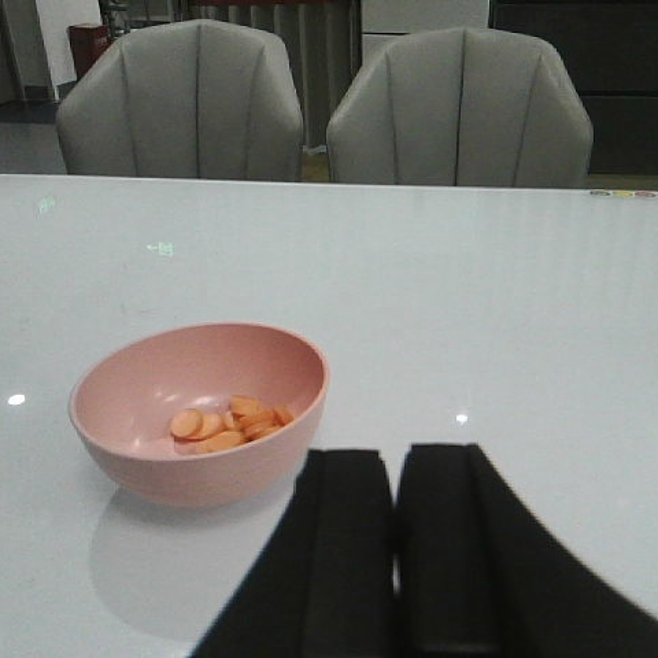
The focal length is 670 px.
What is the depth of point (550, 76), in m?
1.215
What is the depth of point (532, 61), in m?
1.245
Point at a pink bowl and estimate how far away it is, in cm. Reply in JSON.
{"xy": [125, 400], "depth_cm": 39.3}
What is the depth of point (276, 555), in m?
0.083
